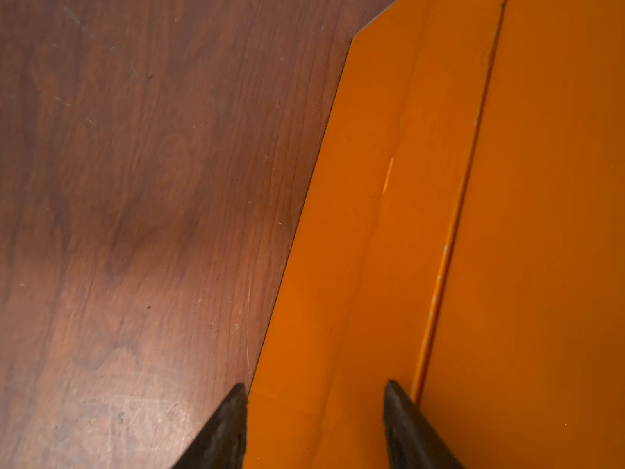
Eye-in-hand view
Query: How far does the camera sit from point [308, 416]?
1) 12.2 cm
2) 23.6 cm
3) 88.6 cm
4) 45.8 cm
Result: 1
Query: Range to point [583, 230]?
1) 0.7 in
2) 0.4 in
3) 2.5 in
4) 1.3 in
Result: 3
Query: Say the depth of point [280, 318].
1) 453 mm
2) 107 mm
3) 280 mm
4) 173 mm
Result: 4
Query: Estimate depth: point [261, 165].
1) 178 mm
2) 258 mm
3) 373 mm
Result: 1
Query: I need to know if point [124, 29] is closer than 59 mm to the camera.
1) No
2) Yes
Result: 1
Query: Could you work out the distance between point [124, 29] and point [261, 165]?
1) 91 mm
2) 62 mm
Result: 1
